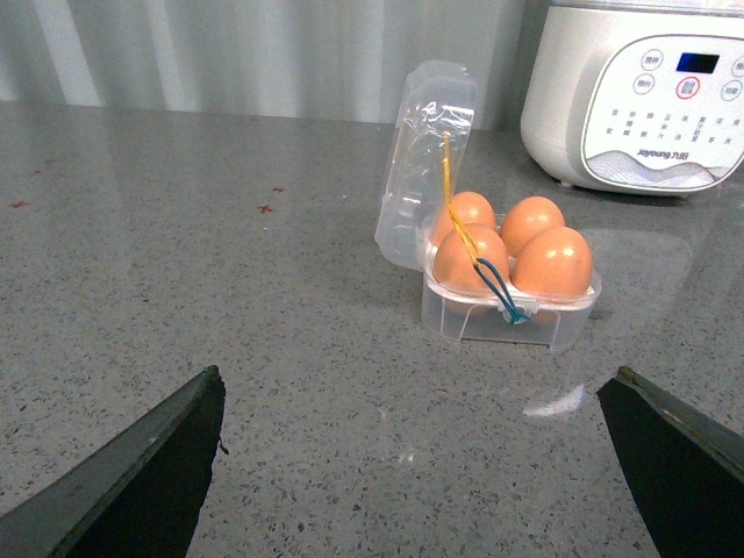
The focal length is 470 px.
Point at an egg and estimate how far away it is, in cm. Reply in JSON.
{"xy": [553, 264], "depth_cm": 24.9}
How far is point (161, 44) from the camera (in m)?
0.667
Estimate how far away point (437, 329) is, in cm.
27.2
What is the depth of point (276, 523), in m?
0.174
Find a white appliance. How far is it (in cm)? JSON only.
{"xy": [634, 105], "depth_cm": 41.3}
